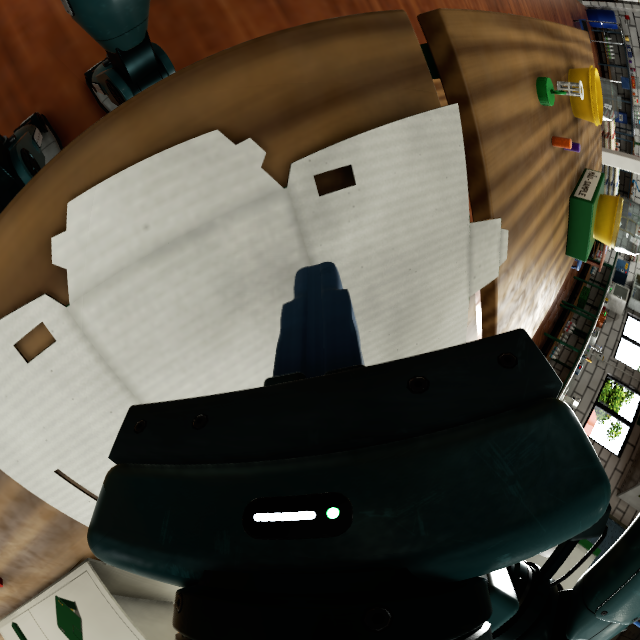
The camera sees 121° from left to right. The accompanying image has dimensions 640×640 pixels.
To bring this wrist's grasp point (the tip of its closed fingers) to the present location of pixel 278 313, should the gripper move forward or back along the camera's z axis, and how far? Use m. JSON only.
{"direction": "forward", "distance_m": 0.030}

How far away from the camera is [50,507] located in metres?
0.131

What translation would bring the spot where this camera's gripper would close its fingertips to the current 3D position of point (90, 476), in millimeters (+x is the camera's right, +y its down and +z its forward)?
(-155, 125, -8)

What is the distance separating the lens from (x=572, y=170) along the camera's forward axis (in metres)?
0.428

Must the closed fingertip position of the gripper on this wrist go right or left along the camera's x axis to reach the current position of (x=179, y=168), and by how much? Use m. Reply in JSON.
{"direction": "left", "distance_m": 0.065}

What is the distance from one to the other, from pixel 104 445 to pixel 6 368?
7.8 cm

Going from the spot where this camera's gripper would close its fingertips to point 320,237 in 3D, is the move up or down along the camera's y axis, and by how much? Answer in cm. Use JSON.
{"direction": "up", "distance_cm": 2.9}

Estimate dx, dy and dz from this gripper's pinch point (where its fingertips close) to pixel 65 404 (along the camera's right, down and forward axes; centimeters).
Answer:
(-14.2, 6.7, -2.9)

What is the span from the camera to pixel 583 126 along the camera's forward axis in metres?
0.421

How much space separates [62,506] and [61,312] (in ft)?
0.521

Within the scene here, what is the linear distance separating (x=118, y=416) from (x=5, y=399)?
0.242 feet

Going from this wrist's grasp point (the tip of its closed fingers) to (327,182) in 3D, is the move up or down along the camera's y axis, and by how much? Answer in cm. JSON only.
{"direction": "up", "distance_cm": 6.1}

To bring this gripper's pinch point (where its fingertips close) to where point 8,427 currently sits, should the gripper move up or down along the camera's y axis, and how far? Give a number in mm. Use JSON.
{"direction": "down", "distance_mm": 83}

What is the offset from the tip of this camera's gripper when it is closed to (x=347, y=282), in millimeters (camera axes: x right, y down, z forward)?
(18, -5, 44)

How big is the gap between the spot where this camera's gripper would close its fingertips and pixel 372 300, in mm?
71

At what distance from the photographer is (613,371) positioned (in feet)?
12.223

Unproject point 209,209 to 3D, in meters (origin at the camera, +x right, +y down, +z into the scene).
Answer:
(-0.054, -0.054, 0.134)

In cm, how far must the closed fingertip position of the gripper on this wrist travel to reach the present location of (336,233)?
4.1

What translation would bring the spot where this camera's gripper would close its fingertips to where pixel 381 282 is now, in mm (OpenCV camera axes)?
(43, -7, 55)

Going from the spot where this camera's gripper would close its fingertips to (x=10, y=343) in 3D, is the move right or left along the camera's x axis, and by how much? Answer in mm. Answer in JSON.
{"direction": "left", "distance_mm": 155}
